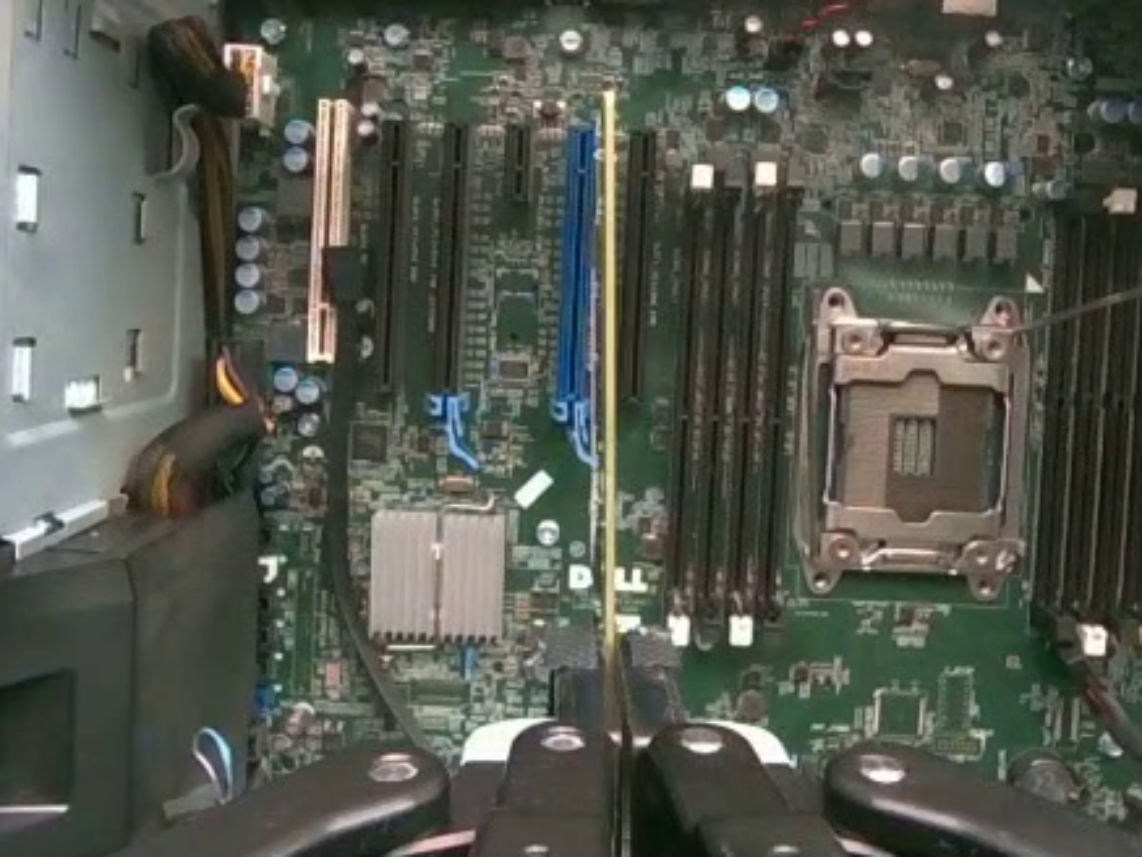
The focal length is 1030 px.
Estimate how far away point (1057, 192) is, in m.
0.339
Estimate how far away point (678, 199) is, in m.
0.346
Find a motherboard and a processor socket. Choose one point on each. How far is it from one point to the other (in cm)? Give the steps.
Motherboard: pixel (892, 492), depth ≈ 34.4 cm
Processor socket: pixel (910, 427), depth ≈ 34.5 cm
Difference in the image plane ≈ 2.3 cm
Depth difference = 34.5 - 34.4 = 0.1 cm
Straight-line distance = √(difference in the image plane² + depth difference²) = √(2.3² + 0.1²) = 2.3 cm
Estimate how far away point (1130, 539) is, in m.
0.344
